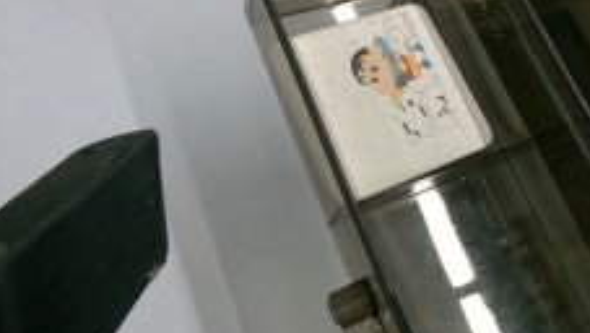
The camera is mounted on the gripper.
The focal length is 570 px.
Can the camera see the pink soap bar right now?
No.
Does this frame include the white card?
Yes.
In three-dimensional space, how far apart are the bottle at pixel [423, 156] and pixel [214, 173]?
I don't see the bottle anywhere in the frame.
